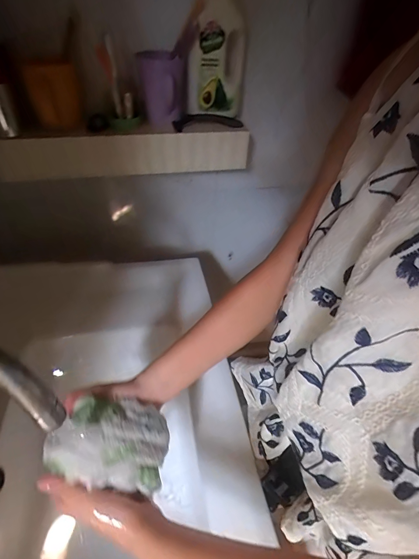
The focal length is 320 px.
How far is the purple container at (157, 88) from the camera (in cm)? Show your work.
Opposite edges: (158, 50), (170, 125)
Actual span ~ 14.4 cm
Apparent span = sqrt((170 - 158)**2 + (125 - 50)**2) = 76 px
Distance from the camera = focal length * actual span / apparent span = 320 * 14.4 / 76 = 60.6 cm
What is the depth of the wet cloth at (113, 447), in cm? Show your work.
Opposite edges: (43, 447), (168, 447)
Actual span ~ 12.7 cm
Apparent span = 168 - 43 = 125 px
Distance from the camera = focal length * actual span / apparent span = 320 * 12.7 / 125 = 32.5 cm
